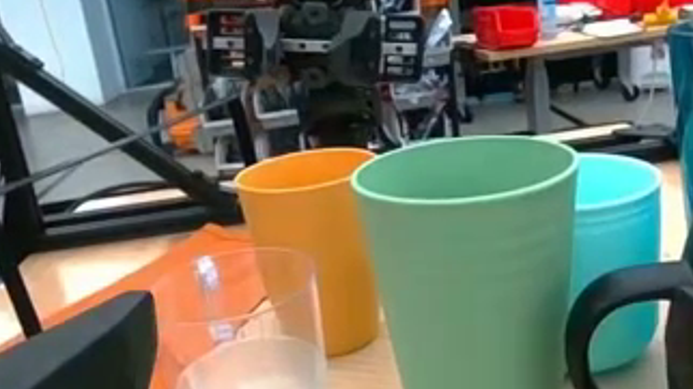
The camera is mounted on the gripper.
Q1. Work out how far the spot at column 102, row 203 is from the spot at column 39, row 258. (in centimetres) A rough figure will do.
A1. 14 cm

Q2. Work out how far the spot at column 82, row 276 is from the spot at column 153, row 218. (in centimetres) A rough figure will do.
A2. 11 cm

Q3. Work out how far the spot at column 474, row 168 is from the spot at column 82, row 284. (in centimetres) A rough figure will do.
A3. 48 cm

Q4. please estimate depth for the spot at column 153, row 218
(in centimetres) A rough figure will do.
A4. 77 cm

